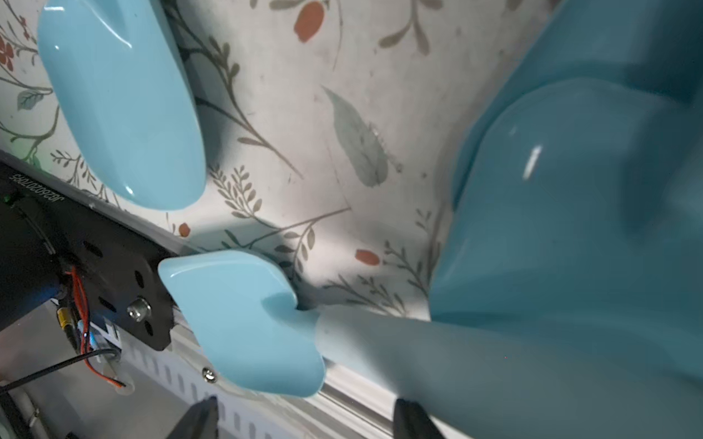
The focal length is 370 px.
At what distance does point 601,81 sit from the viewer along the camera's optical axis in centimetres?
7.6

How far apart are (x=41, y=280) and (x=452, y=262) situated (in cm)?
21.2

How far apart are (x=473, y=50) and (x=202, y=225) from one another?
4.65 inches

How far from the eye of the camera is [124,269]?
0.583 feet

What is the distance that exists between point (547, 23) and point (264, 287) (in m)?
0.114

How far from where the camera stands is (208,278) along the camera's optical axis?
14.7 cm

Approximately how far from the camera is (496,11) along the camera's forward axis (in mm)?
84

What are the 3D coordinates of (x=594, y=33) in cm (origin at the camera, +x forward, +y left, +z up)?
(7.5, -4.5, 3.3)

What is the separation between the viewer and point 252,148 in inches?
4.93

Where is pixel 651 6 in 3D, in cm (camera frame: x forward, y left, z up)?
(7.0, -5.1, 3.4)

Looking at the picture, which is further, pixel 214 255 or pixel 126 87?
pixel 214 255

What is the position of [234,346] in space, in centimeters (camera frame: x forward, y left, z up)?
(16.2, 5.3, -5.2)

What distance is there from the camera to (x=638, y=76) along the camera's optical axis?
0.246 feet

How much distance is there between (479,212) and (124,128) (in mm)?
119

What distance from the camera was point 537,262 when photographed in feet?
0.316

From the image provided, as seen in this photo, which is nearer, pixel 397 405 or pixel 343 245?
pixel 397 405

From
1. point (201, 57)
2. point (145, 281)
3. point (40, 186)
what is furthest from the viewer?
point (40, 186)

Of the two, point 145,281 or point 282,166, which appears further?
point 145,281

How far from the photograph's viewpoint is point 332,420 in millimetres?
174

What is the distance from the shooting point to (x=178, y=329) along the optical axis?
0.645ft

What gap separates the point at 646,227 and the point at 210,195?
5.17 inches

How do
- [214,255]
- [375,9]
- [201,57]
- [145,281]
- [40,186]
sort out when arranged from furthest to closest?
1. [40,186]
2. [145,281]
3. [214,255]
4. [201,57]
5. [375,9]

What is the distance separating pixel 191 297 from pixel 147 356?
10.8cm
